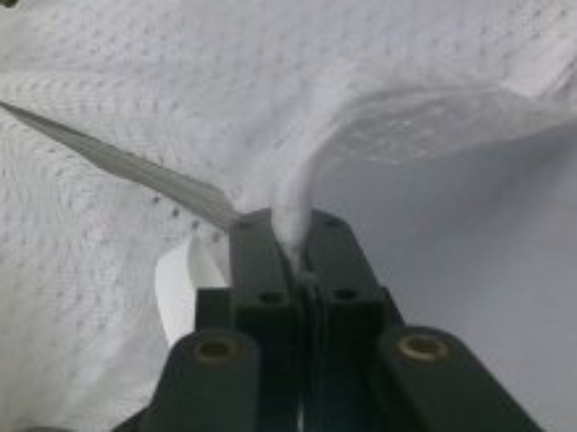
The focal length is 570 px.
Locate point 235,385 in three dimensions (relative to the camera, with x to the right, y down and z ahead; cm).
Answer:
(-0.6, 1.9, 6.4)

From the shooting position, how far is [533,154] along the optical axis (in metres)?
0.16

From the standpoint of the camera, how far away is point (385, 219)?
181 millimetres

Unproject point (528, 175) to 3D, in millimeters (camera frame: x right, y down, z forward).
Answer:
(64, -11, 162)

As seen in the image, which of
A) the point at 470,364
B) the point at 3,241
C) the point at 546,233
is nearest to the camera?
the point at 470,364

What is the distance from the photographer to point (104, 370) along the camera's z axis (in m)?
0.17

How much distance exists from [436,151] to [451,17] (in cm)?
6.1

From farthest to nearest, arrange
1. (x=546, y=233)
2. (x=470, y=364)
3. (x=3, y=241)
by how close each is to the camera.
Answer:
(x=3, y=241)
(x=546, y=233)
(x=470, y=364)

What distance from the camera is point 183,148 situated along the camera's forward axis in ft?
0.53

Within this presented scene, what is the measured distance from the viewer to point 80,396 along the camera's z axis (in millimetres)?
171

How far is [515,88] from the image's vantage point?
0.538 feet

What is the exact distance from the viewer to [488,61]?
169 millimetres

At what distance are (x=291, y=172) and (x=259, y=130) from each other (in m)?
0.05

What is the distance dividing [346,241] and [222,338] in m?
0.03

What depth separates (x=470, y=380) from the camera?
66 mm

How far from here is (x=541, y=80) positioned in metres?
0.16

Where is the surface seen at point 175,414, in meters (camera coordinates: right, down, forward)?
(-0.012, 0.021, 0.059)

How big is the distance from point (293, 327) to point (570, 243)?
0.10 m

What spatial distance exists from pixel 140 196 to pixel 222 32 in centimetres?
5.8

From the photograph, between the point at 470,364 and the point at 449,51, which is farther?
the point at 449,51

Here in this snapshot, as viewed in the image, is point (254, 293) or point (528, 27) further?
point (528, 27)

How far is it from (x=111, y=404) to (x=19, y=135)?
9.2 cm
